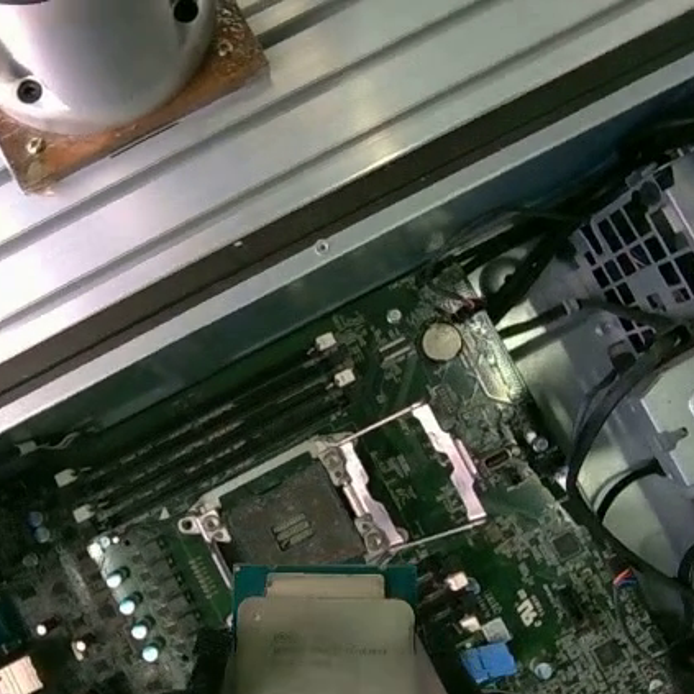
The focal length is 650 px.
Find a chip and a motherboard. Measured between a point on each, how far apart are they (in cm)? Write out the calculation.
Chip: at (296, 524), depth ≈ 33.3 cm
Motherboard: at (123, 548), depth ≈ 33.6 cm
Offset across the image ≈ 9.0 cm
Depth offset = 33.6 - 33.3 = 0.3 cm
Total distance = √(offset across the image² + depth offset²) = √(9.0² + 0.3²) = 9.0 cm
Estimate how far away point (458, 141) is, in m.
0.19
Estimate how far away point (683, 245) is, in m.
0.27
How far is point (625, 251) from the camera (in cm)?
31.2
